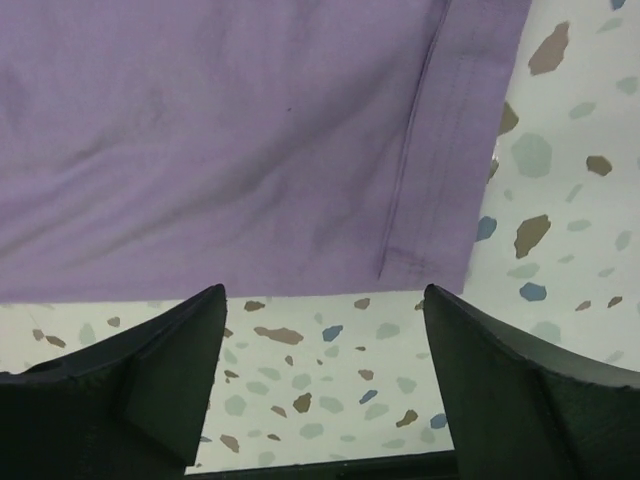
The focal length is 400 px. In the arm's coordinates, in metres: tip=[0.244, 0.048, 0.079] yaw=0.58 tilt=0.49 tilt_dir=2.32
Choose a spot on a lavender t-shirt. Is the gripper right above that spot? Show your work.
Lavender t-shirt: pixel (263, 147)
Spot straight below the gripper: (337, 227)
Error right in the picture ≈ -0.039 m
Error up in the picture ≈ 0.043 m
Picture right, in the arm's axes = (cos(yaw), sin(yaw)) = (cos(0.58), sin(0.58)) = (0.836, 0.548)
Picture up, in the arm's axes = (-sin(yaw), cos(yaw)) = (-0.548, 0.836)
Move = error right · picture right + error up · picture up = -0.039 · (0.836, 0.548) + 0.043 · (-0.548, 0.836) = (-0.056, 0.015) m
Target = tip + move = (0.244, 0.048) + (-0.056, 0.015) = (0.188, 0.063) m
Distance to move = √((-0.056)² + 0.015²) = 0.058 m
Lined up (within 0.02 m)? 0.058 ≥ 0.02, so no
